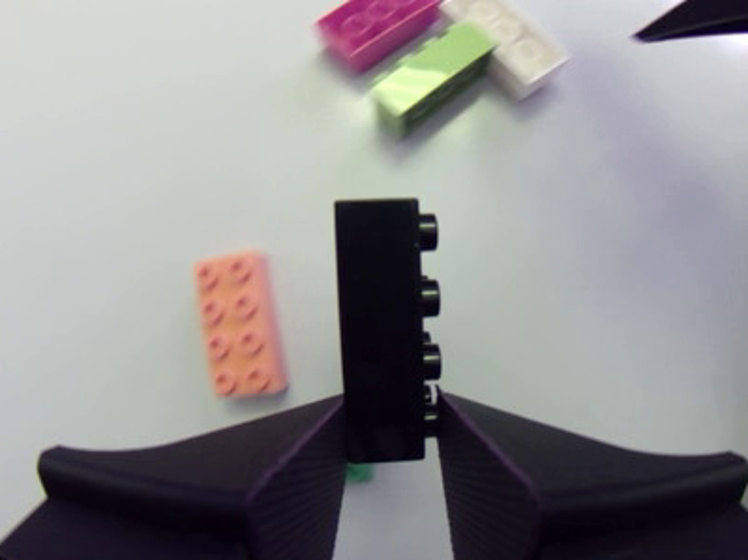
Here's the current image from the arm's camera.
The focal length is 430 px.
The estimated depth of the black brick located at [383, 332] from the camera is 113 millimetres.
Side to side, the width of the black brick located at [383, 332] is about 23 millimetres.
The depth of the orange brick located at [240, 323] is 176 millimetres.
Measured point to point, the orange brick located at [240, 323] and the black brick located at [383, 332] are 89 millimetres apart.
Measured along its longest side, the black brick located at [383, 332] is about 73 millimetres.
